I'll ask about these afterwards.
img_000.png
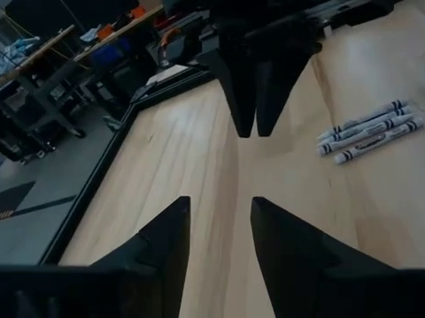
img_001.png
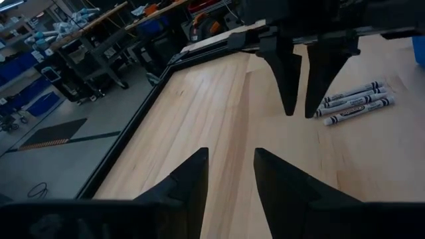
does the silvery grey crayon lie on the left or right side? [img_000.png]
right

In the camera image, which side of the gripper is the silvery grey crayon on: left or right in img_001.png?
right

